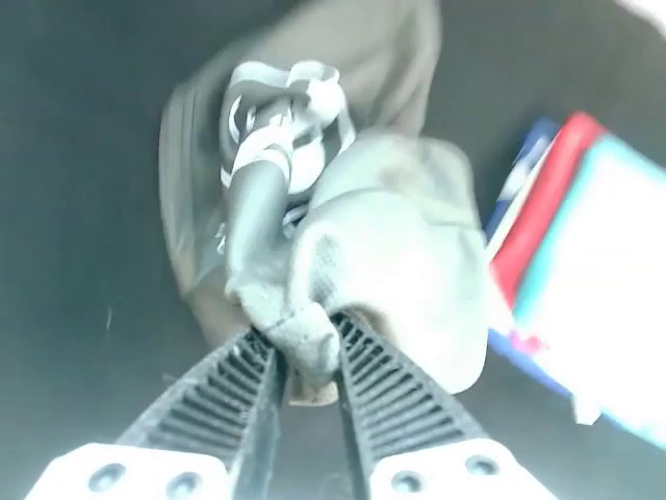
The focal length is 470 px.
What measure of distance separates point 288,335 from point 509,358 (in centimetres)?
25.9

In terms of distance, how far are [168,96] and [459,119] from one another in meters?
0.210

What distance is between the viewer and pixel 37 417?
0.930 feet

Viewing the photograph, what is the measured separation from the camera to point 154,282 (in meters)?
0.304

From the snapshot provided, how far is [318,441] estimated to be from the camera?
30.9 centimetres

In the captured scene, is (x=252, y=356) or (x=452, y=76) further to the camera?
(x=452, y=76)

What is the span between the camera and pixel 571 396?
343mm

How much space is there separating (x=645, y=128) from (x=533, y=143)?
11.1 cm

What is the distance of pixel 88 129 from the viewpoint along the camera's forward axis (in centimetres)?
30.8

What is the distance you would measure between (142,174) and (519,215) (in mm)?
253

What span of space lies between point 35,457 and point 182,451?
0.272m

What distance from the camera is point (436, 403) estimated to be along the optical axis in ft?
0.307

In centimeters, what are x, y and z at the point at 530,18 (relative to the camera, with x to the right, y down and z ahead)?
(14.4, -18.5, 37.7)

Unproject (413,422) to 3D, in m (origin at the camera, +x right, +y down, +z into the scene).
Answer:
(0.012, 0.033, 0.090)

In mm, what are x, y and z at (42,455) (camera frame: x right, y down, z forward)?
(-185, 123, 282)

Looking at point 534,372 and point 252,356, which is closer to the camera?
point 252,356

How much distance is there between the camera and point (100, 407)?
0.290 m

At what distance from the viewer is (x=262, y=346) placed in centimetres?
11.5

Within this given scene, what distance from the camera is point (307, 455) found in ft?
1.005

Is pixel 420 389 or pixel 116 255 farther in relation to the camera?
pixel 116 255

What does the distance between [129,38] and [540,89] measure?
30.5 centimetres
